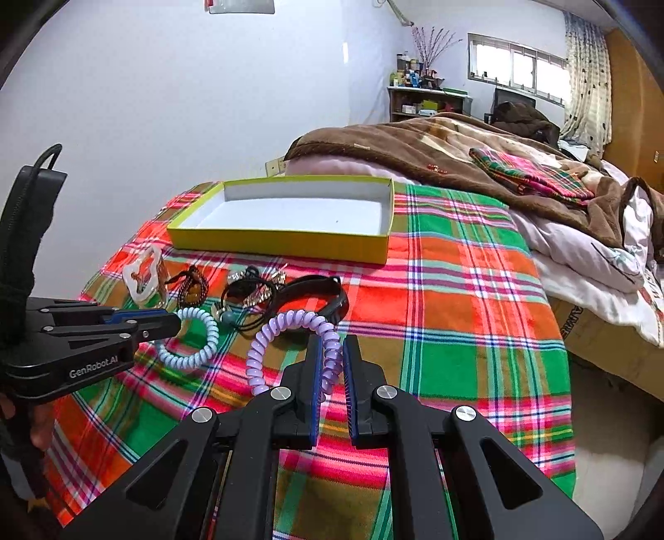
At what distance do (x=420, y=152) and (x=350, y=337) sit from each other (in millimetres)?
627

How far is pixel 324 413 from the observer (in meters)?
0.14

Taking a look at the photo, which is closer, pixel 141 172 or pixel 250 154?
pixel 141 172

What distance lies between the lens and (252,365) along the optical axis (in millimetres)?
121

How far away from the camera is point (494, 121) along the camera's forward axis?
153.2 cm

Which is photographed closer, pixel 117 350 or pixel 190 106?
pixel 117 350

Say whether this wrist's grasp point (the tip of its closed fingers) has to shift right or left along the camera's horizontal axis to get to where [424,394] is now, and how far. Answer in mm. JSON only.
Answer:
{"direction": "right", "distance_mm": 61}

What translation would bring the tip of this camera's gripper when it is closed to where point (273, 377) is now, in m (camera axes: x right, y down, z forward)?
(-0.041, 0.032, 0.036)

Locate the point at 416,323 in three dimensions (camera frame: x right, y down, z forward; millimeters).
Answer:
(66, 34, 188)

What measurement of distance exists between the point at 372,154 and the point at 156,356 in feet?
1.75

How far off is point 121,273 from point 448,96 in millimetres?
2414

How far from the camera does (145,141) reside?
67.2 centimetres

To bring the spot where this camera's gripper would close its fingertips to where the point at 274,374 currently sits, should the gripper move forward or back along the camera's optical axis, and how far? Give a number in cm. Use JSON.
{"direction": "forward", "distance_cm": 3.8}

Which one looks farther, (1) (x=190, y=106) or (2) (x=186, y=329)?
(1) (x=190, y=106)

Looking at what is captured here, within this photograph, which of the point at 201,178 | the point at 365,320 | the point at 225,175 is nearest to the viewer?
the point at 365,320

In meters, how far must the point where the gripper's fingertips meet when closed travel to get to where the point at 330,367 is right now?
0.01

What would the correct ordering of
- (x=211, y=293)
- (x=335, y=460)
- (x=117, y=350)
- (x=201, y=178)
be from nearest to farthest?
(x=117, y=350), (x=335, y=460), (x=211, y=293), (x=201, y=178)

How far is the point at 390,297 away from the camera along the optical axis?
0.691 feet

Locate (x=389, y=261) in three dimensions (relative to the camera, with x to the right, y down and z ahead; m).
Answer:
(0.059, -0.018, 0.248)

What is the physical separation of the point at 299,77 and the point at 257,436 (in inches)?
62.01

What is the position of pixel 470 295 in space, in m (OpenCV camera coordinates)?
(0.123, 0.015, 0.200)

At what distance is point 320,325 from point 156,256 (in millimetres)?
218

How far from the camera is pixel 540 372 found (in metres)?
0.14

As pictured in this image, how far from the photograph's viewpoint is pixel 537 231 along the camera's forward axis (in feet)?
1.25

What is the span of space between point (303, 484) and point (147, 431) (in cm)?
12.2

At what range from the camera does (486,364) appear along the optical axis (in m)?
0.15

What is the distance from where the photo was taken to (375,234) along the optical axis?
0.28 meters
